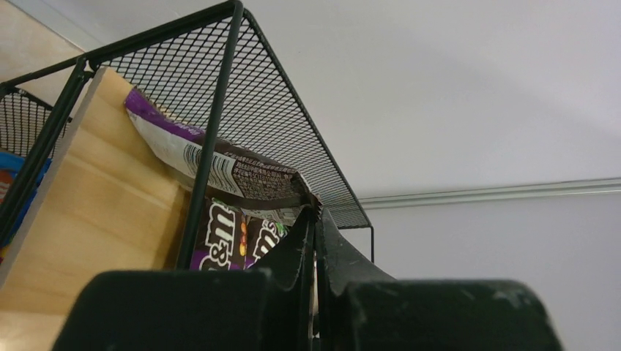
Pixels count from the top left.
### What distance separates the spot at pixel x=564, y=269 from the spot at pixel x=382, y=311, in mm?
979 millimetres

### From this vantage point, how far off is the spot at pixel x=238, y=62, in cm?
16.1 centimetres

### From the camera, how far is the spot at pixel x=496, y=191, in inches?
33.9 inches

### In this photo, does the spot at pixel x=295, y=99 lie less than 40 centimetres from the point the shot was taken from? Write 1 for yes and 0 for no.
1

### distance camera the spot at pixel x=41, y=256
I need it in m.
0.124 metres

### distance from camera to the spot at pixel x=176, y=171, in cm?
18.5 centimetres

